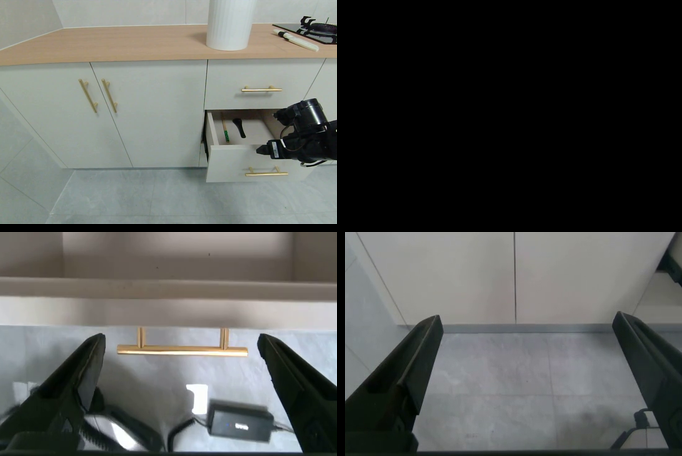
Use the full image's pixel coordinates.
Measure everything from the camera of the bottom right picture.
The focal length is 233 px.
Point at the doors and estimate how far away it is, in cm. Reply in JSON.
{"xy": [509, 257], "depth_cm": 65.7}
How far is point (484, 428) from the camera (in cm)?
75.9
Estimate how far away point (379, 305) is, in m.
0.775
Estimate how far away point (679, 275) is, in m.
0.610
